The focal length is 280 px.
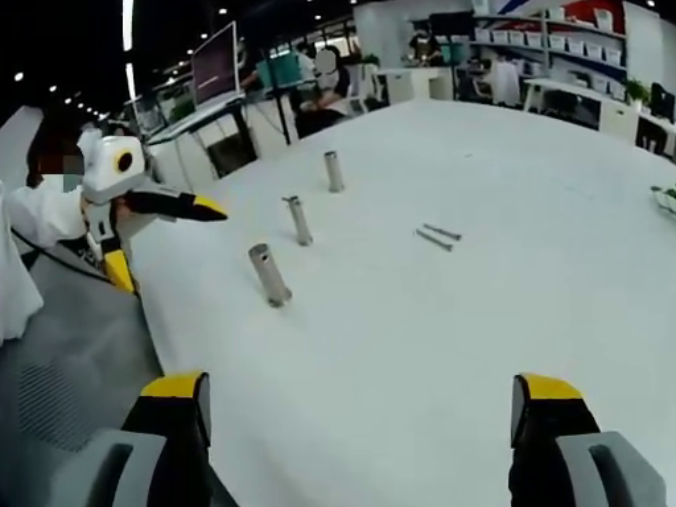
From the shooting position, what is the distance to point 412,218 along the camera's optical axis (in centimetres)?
34.7

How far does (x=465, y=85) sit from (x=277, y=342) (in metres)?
4.523

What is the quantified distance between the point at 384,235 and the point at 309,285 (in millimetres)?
109

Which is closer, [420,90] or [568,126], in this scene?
[568,126]

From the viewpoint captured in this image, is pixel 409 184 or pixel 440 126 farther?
pixel 440 126

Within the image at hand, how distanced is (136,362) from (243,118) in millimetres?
912

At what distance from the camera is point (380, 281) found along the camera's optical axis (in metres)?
0.273

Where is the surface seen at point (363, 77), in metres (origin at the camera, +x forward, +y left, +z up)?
(3.019, -0.307, 2.223)

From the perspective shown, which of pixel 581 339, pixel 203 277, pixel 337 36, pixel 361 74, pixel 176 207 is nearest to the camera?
pixel 581 339

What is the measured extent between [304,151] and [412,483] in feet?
2.245

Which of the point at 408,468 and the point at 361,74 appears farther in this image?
the point at 361,74

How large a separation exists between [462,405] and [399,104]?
3.594 ft

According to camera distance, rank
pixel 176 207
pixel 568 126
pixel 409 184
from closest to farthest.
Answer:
pixel 176 207 → pixel 409 184 → pixel 568 126

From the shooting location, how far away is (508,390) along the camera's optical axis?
0.158 m

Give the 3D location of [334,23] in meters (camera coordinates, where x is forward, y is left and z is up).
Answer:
(4.497, 0.121, 4.937)

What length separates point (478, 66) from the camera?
12.606 feet

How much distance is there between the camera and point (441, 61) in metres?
3.275

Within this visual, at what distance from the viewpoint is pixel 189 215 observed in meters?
0.305

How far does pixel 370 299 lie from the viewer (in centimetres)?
25.9

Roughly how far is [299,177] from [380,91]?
3.400 m

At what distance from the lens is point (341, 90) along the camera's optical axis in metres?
2.320

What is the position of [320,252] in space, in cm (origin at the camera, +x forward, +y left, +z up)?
(32.9, 2.1, 0.1)

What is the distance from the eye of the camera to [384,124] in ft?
2.452
